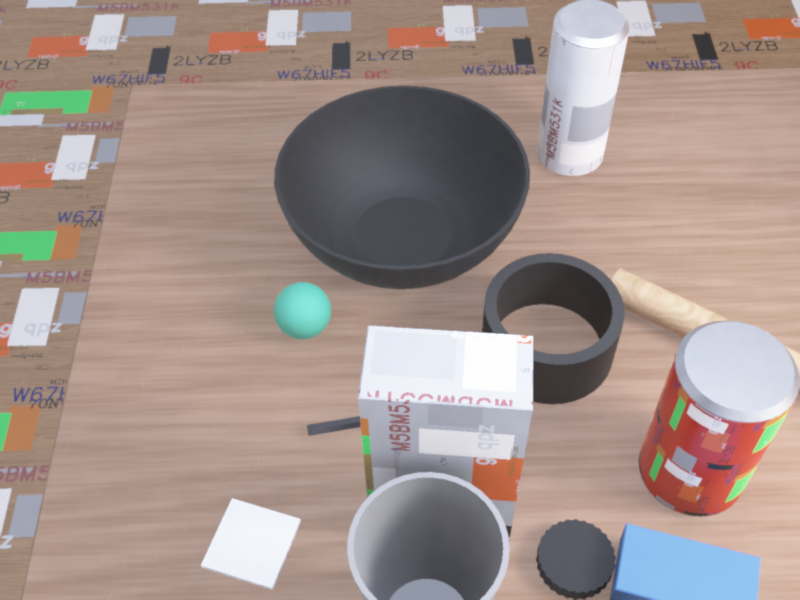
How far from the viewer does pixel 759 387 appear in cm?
52.7

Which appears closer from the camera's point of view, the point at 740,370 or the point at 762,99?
the point at 740,370

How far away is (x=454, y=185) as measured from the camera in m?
0.770

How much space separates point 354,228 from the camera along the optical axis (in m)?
0.757

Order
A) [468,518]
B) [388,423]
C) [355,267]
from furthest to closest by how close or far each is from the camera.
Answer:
1. [355,267]
2. [468,518]
3. [388,423]

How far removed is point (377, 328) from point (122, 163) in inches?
15.63

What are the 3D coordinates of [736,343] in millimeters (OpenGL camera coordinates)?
(184, -24, -545)

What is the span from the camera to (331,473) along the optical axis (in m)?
0.636

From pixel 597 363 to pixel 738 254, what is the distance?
17.8cm

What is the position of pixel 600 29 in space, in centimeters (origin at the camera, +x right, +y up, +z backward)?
(14.0, 18.8, -69.3)

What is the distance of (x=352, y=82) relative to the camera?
2.839ft

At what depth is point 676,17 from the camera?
1.990 m

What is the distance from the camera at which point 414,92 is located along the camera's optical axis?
0.756 meters

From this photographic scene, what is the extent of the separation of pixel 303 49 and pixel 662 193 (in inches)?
51.07

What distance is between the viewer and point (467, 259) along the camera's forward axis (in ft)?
2.158

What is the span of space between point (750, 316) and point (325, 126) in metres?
0.340

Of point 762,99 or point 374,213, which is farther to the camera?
point 762,99

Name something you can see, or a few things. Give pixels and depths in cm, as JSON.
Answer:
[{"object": "bowl", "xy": [402, 185], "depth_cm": 78.0}]
